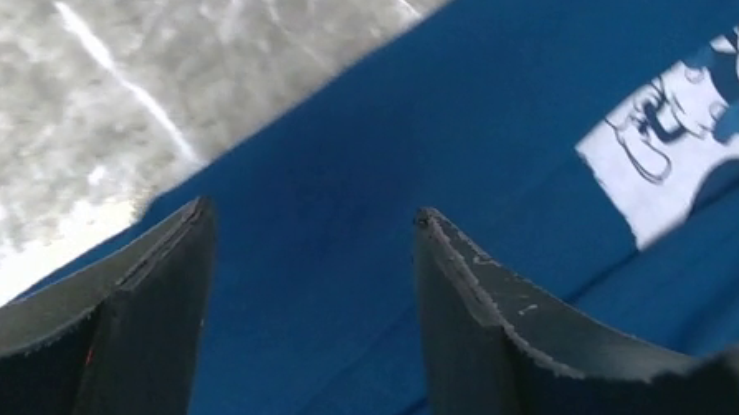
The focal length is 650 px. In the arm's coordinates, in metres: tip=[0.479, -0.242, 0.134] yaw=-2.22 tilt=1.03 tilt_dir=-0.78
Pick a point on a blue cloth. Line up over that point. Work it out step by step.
Blue cloth: at (647, 2)
Going straight down, the gripper lands at: (266, 222)
Gap right in the image ≈ 0.173 m
Gap up in the image ≈ 0.104 m
Image right, in the arm's axes = (cos(yaw), sin(yaw)) = (cos(-2.22), sin(-2.22)) = (-0.605, -0.797)
Image up, in the arm's axes = (-sin(yaw), cos(yaw)) = (0.797, -0.605)
Move = gap right × image right + gap up × image up = 0.173 × (-0.605, -0.797) + 0.104 × (0.797, -0.605) = (-0.022, -0.201) m
New position = tip + move = (0.479, -0.242) + (-0.022, -0.201) = (0.457, -0.443) m
Length of the move = √((-0.022)² + (-0.201)²) = 0.202 m
Lined up before moving (within 0.02 m)? 0.202 ≥ 0.02, so no
